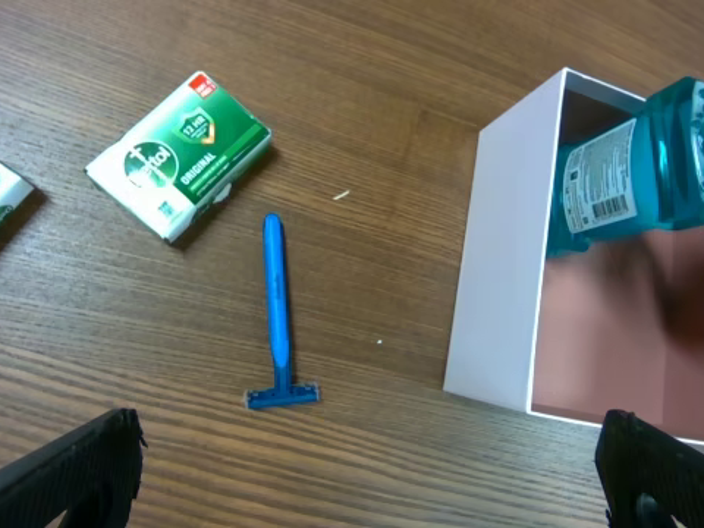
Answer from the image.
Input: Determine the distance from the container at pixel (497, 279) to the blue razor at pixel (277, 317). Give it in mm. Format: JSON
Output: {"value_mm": 130}
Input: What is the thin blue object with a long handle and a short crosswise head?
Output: A disposable razor.
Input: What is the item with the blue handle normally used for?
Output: It is normally used for shaving hair.
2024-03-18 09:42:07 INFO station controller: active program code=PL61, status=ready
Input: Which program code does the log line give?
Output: The log line gives the program code PL61.
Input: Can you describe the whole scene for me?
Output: A wooden surface is seen from above, with a blue razor and a green and white soap pack lying on it, and part of another pack at the left edge. On the right is an open box, white outside and pinkish inside, holding a teal bottle with a white label. Two black gripper fingers show at the bottom corners.
